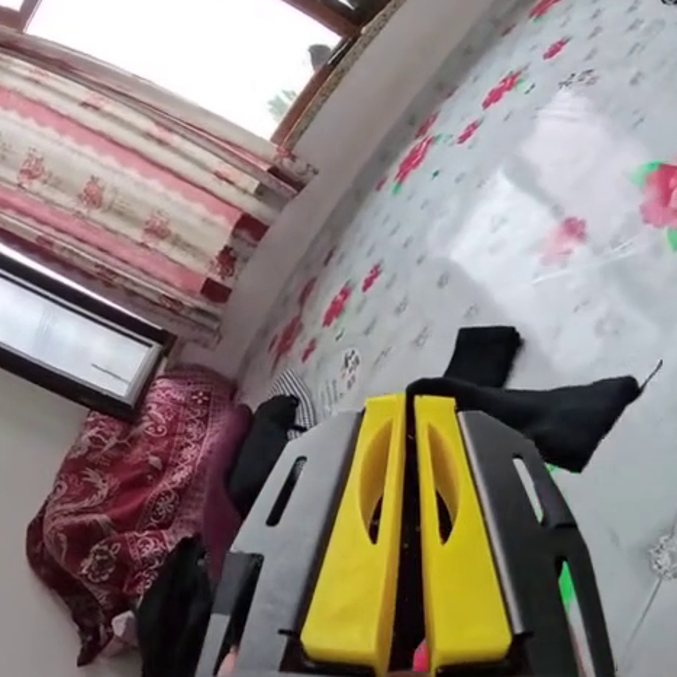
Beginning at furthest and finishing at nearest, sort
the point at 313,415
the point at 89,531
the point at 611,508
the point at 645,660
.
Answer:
the point at 89,531 → the point at 313,415 → the point at 611,508 → the point at 645,660

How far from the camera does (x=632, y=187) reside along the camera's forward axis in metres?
0.45

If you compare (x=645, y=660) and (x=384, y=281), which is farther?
(x=384, y=281)

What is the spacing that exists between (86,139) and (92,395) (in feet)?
3.86

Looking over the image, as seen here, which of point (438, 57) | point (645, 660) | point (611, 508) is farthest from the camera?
point (438, 57)

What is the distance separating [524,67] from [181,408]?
2020 mm

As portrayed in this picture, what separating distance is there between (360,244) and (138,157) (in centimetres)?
112.3

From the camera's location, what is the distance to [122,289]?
6.136ft

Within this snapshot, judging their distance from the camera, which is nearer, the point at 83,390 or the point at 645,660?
the point at 645,660

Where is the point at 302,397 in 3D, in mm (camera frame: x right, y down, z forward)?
(-101, 159, 1105)

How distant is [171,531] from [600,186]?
1.70m

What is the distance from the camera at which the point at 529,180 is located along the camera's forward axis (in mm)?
682

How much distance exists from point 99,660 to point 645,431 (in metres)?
2.06

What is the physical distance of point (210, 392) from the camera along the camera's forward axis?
7.046ft

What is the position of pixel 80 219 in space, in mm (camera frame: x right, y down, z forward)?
(-1246, -607, 1752)

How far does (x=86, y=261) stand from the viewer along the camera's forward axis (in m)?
1.79

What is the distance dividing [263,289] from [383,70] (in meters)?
1.18

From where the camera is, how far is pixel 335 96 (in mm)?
1655

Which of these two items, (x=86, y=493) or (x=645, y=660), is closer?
(x=645, y=660)

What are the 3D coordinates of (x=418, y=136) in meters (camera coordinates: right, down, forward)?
(0.298, -0.817, 1.532)

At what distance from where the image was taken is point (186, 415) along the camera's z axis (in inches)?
77.54

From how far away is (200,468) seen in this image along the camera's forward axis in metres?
1.67

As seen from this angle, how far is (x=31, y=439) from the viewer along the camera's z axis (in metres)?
1.79
